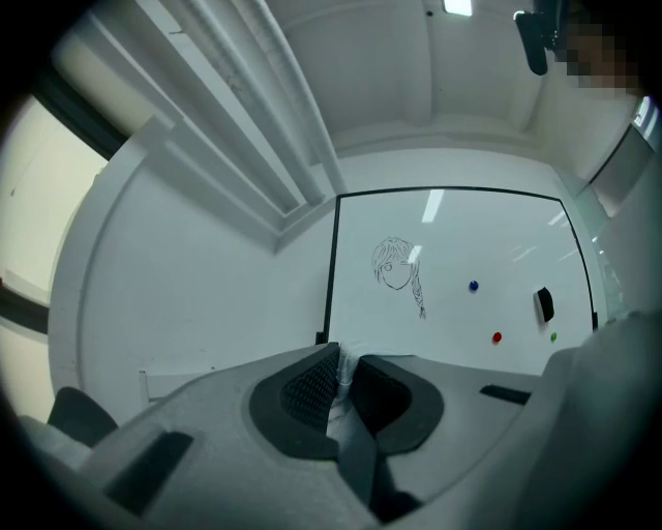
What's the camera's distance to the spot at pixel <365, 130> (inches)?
57.3 inches
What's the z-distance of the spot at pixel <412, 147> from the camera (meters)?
1.078 meters
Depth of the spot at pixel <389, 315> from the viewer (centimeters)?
44.8 centimeters
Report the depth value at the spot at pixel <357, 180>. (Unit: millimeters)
1081 millimeters
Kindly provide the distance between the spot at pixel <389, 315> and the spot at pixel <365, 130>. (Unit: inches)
78.2 inches
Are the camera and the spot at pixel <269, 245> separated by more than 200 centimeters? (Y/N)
N
